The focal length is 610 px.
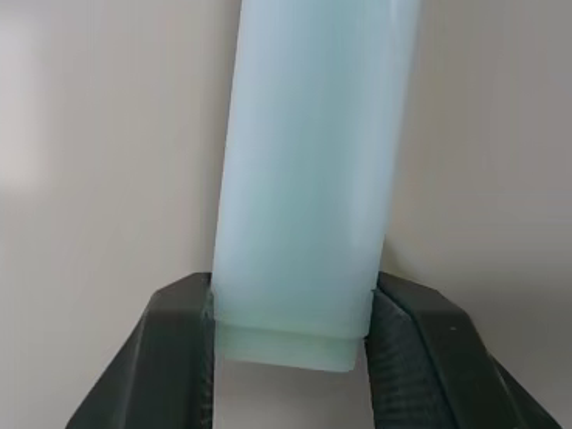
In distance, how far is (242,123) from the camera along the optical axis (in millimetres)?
84

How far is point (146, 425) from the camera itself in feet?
0.197

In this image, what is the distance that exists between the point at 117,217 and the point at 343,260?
0.122 ft

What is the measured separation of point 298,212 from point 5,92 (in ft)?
0.175

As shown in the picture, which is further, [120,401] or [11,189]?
[11,189]

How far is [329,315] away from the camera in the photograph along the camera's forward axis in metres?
0.085

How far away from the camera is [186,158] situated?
0.096m

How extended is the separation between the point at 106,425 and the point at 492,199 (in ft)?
0.209

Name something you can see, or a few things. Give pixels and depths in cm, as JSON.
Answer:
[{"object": "highlighter", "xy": [330, 107], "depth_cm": 8.1}]

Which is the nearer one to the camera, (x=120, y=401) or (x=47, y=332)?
(x=120, y=401)

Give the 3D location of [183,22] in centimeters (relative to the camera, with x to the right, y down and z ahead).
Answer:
(-1.6, -2.9, 9.4)

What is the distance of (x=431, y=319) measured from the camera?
7.3 cm

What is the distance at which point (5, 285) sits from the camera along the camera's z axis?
0.099 m

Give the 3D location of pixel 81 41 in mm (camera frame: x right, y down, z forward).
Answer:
(-32, -27, 95)

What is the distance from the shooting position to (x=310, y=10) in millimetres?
80

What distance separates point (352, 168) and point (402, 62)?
0.050 feet

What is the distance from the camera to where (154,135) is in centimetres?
9.5
